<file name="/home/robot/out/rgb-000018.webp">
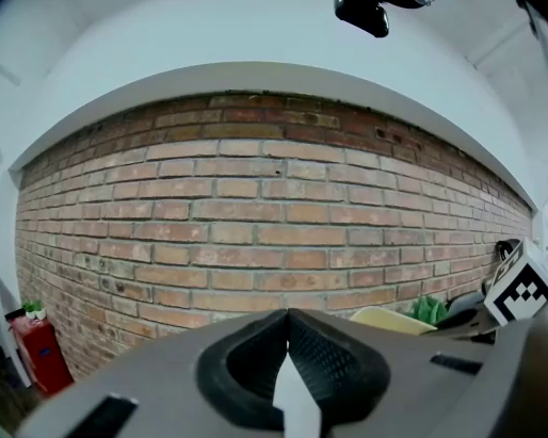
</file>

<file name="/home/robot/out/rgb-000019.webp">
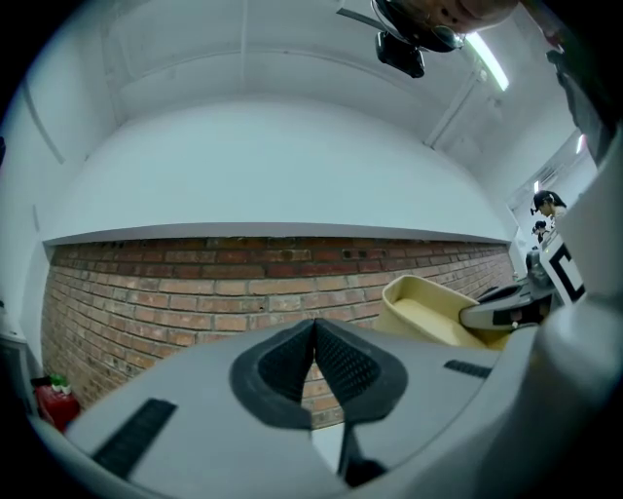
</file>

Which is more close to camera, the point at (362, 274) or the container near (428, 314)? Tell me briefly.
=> Looks like the container near (428, 314).
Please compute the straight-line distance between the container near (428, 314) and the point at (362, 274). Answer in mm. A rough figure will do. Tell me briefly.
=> About 395 millimeters apart.
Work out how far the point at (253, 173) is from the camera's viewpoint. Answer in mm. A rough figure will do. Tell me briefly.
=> Roughly 492 millimeters from the viewpoint.
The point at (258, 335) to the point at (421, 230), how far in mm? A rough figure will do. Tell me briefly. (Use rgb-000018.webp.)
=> roughly 599 millimeters
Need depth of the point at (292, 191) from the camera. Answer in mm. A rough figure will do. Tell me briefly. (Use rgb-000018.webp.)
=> 410 millimeters, roughly.
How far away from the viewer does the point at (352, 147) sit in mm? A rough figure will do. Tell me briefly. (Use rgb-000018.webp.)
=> Estimated at 432 millimeters.
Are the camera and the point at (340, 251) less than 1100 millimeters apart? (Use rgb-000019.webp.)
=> yes
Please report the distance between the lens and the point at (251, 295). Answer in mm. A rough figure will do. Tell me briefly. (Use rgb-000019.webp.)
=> Looks like 455 millimeters.
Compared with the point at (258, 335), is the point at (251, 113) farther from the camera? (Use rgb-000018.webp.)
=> yes
